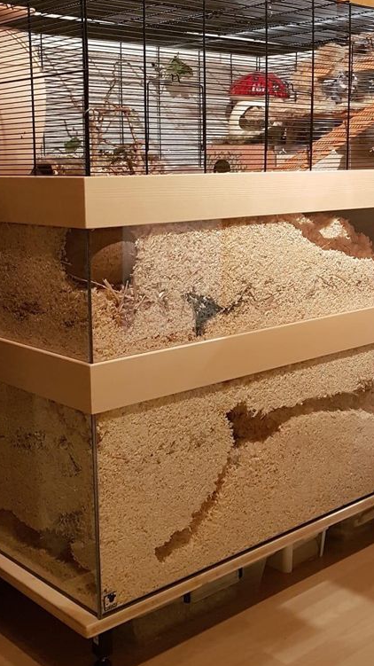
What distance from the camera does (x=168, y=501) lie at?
5.18 ft

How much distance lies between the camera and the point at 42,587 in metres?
1.62

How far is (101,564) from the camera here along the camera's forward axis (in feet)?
4.92

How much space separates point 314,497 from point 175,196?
2.57 feet

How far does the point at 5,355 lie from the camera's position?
5.36ft

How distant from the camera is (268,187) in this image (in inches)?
64.4

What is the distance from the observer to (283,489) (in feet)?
5.92

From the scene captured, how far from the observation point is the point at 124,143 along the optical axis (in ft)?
5.09

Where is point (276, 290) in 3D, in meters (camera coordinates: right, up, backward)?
(0.18, 0.09, -1.71)

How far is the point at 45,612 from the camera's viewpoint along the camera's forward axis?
1.82 m

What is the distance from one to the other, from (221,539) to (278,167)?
774 millimetres

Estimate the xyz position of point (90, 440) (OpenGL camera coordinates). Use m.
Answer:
(-0.16, -0.18, -1.45)

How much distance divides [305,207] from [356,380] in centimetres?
44

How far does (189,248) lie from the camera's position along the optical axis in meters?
1.53

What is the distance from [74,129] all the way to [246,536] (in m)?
0.87

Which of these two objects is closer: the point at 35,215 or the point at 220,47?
the point at 35,215

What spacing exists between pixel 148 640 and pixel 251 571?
295 mm

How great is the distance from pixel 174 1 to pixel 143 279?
61 centimetres

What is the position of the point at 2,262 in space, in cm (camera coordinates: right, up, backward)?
(-35, 13, -162)

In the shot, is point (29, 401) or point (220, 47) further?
point (220, 47)
